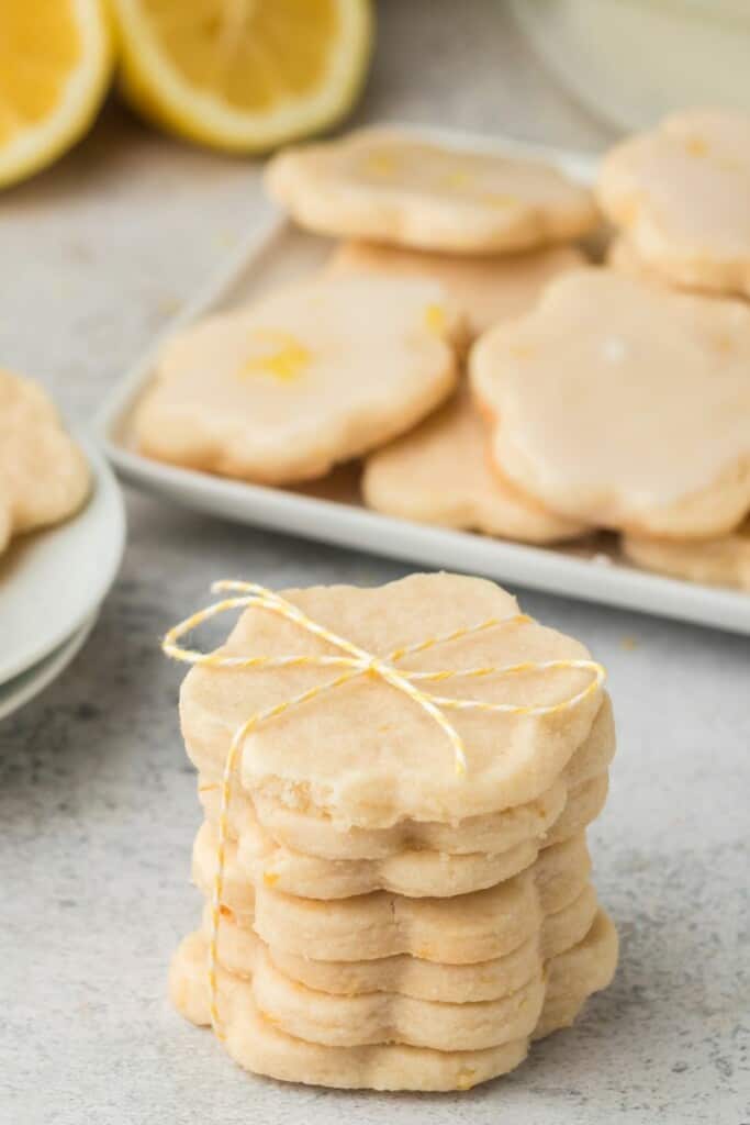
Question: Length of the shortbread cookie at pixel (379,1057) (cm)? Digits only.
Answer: 6.4

